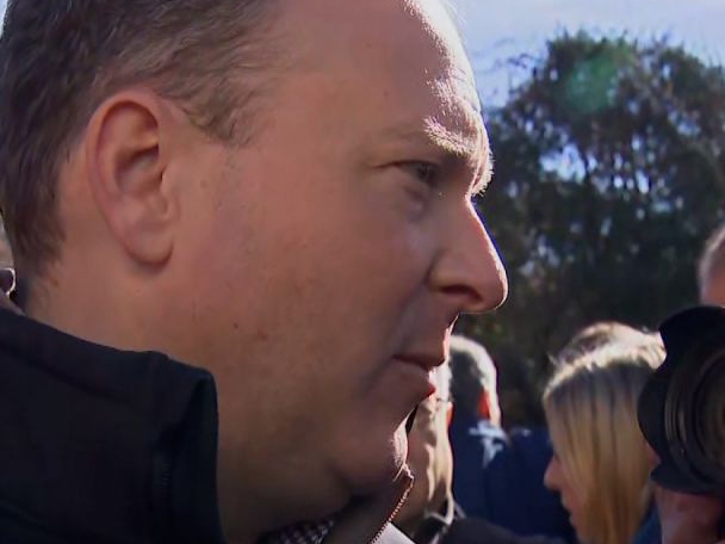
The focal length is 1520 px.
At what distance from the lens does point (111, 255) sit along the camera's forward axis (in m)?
1.62

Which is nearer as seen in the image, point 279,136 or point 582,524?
point 279,136

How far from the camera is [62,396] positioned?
1.42 metres

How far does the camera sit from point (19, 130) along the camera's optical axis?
66.5 inches

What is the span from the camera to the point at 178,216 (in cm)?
159

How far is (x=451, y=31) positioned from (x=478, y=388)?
394cm

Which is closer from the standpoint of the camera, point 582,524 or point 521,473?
point 582,524

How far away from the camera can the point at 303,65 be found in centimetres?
162

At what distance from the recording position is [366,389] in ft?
5.37

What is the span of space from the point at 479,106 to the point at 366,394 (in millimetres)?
424

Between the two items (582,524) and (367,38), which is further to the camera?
(582,524)

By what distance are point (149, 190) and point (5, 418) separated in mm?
301

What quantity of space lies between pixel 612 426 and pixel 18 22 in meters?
2.75

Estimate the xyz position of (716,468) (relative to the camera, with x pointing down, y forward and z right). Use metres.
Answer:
(0.26, 2.03, 0.47)

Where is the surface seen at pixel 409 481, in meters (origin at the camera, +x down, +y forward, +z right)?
(0.25, 1.80, 0.06)

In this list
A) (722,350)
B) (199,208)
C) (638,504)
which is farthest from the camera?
(638,504)

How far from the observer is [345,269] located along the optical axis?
1.59m

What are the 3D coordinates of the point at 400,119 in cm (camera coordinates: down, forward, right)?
(-16, 162, 4)

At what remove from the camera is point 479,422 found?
560 centimetres

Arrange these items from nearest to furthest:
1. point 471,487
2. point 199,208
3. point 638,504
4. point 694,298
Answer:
point 199,208 < point 638,504 < point 471,487 < point 694,298

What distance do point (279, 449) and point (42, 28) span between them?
531 millimetres

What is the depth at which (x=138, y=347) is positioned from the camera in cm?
160

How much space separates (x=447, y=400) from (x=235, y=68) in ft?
9.61
